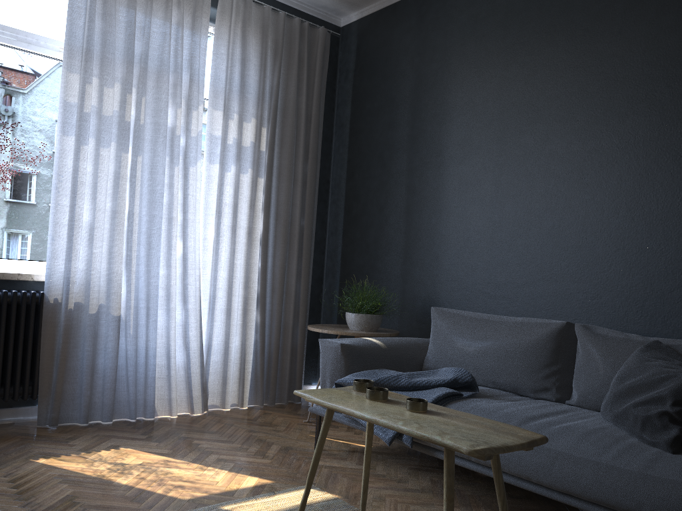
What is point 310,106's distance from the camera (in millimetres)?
4374

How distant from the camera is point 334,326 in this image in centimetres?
390

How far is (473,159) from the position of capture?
3633 millimetres

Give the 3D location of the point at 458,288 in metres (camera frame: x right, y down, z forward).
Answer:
(0.73, 0.15, 3.65)

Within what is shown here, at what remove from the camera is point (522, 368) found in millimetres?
2832

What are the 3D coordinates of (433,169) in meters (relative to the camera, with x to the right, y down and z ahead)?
(0.61, -0.63, 3.88)

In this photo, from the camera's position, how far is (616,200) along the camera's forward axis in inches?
115

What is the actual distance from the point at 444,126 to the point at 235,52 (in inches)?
57.6

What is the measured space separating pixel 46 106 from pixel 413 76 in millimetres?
2369

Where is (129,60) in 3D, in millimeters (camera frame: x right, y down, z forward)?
(-1241, -1199, 3467)

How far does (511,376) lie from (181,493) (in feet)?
5.24

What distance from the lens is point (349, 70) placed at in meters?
4.63

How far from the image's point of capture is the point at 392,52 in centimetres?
426

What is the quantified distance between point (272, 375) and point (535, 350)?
1987mm

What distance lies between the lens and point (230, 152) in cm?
390

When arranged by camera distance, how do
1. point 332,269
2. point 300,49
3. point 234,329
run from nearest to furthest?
1. point 234,329
2. point 300,49
3. point 332,269

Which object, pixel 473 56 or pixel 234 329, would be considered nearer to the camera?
pixel 473 56

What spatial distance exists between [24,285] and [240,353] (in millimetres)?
1395

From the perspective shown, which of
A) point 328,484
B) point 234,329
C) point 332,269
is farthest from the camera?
point 332,269

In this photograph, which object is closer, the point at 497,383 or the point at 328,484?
the point at 328,484

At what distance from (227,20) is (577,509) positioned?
11.5ft

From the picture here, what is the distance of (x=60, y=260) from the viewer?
3290 mm

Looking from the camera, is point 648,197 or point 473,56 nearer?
point 648,197
